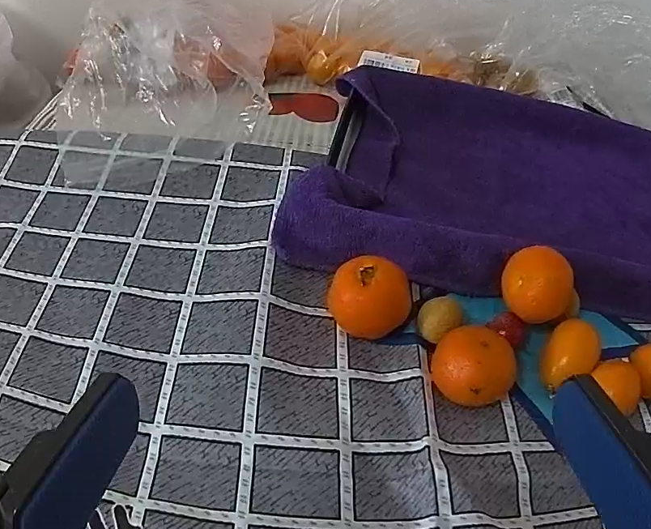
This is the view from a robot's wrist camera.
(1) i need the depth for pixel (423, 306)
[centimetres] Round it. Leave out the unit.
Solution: 25
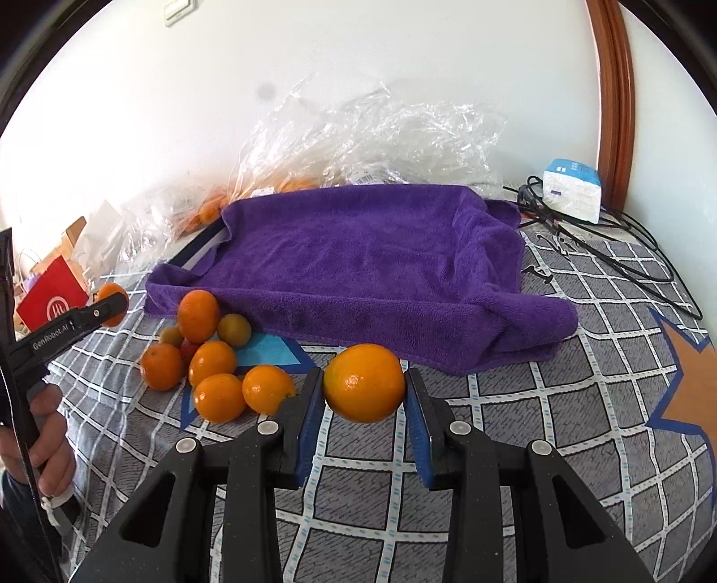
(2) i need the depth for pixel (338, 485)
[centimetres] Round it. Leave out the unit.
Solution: 12
